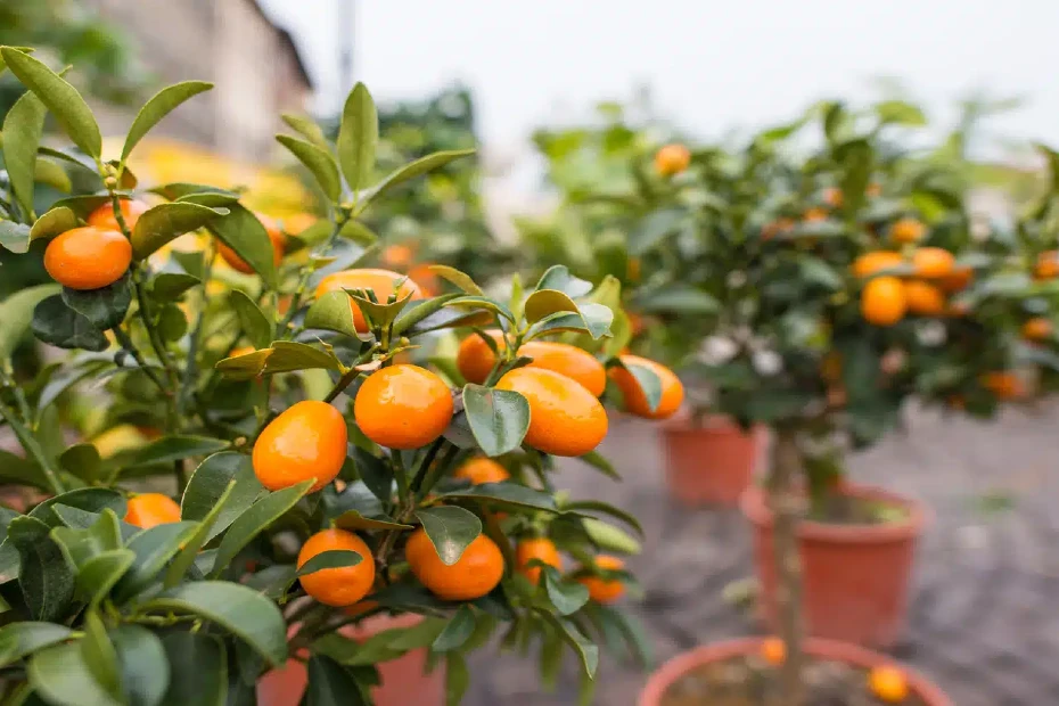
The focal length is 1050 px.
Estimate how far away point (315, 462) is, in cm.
42.8
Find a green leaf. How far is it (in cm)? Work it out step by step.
Location: (231, 614)
Edges: (166, 591), (286, 637)
Apparent span = sqrt((286 - 166)^2 + (637 - 591)^2) = 129 px
True span: about 4.6 cm
Depth = focal length * true span / apparent span = 1050 * 4.6 / 129 = 37.4 cm
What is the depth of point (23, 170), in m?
0.459
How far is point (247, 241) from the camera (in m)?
0.476
